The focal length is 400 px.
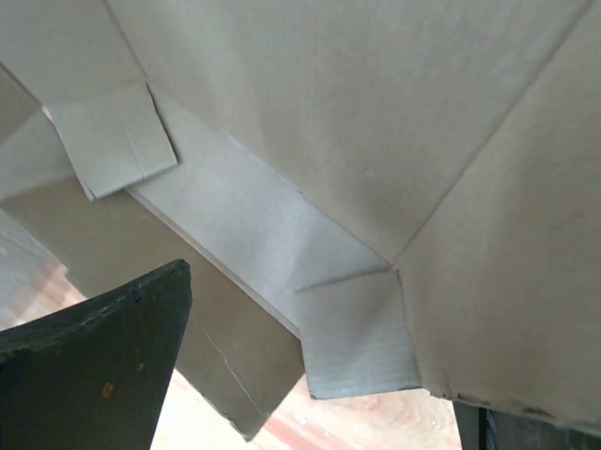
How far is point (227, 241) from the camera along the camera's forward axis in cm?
23.6

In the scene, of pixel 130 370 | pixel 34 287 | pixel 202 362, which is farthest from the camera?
pixel 34 287

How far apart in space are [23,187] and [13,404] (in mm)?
257

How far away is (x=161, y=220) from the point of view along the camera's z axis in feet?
0.829

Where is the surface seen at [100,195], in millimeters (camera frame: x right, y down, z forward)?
(-125, -19, 260)

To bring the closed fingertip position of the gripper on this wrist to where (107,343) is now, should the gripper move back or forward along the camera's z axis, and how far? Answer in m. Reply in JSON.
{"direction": "back", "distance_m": 0.053}

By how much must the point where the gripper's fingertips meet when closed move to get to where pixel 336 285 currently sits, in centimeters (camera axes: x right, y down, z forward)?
(1.6, 1.5, 6.5)

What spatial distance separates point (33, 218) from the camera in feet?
0.865

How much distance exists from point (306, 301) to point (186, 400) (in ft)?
0.309

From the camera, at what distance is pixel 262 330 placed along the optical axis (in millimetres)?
225

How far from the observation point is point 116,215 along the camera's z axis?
0.257m

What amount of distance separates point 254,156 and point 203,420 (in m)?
0.155

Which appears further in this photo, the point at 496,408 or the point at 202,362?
the point at 202,362

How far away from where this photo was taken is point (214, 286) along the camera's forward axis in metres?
0.232

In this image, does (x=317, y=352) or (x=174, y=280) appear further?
(x=317, y=352)

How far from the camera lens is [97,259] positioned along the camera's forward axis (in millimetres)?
241

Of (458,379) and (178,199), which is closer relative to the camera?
(458,379)

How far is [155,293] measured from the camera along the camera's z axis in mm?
122

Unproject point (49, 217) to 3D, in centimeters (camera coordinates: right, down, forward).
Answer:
(-15.7, -0.4, 26.2)

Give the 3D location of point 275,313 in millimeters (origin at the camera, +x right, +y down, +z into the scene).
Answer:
(-13, 50, 227)

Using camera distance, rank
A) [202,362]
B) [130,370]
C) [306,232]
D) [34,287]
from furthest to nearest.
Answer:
[34,287], [306,232], [202,362], [130,370]

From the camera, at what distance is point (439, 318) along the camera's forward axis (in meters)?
0.133

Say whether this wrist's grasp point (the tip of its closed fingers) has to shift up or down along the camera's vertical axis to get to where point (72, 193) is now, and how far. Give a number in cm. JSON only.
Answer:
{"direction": "up", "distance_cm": 3.8}

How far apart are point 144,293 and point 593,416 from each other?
10.5 centimetres

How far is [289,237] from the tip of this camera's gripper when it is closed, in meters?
0.077

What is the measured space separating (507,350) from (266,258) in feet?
0.525

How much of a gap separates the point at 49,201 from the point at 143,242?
77 millimetres
